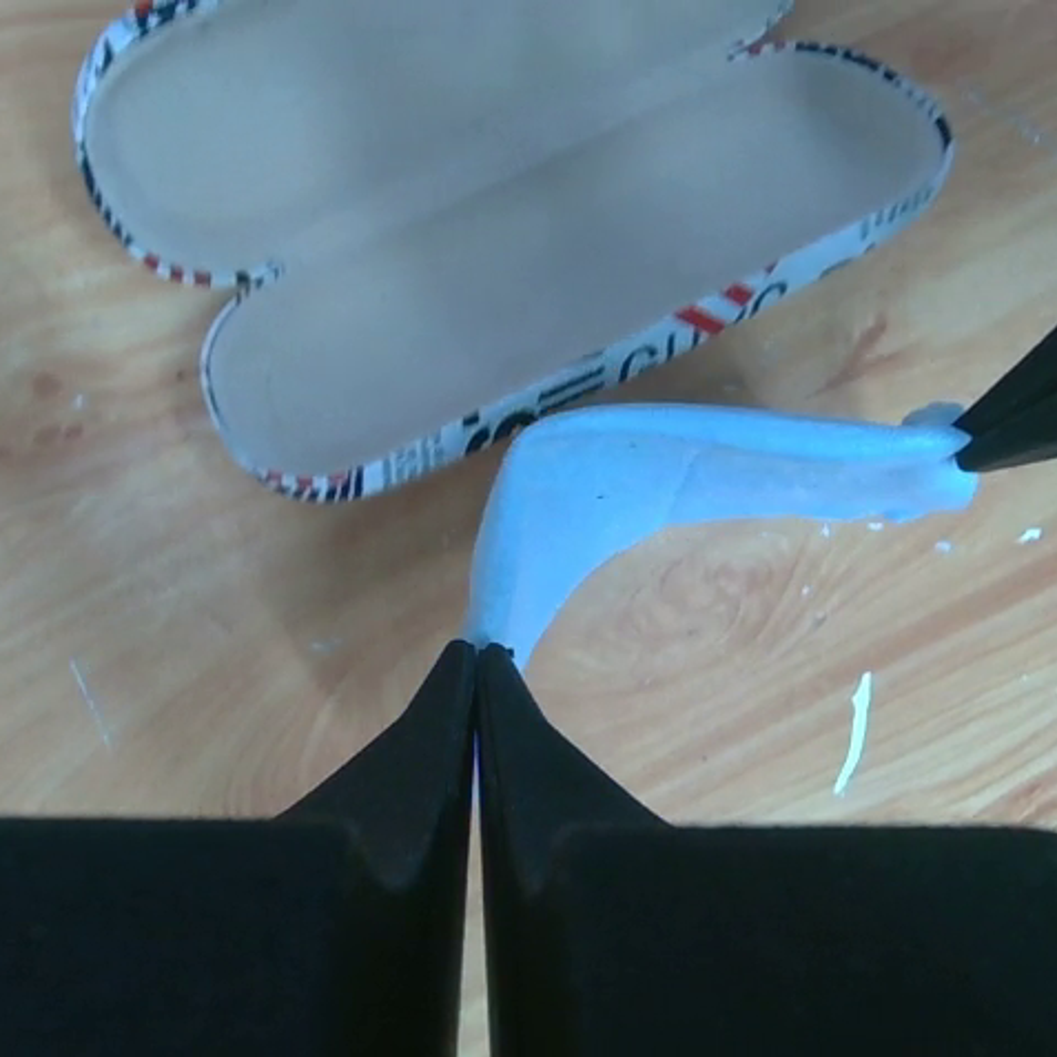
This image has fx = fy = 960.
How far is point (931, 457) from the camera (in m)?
0.166
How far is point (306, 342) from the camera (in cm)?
20.2
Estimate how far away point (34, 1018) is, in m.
0.030
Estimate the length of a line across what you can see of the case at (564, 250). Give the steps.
Physical size ≈ 14.6 cm
Edges: (129, 250), (869, 250)
Apparent size = 869 - 129 = 740 px
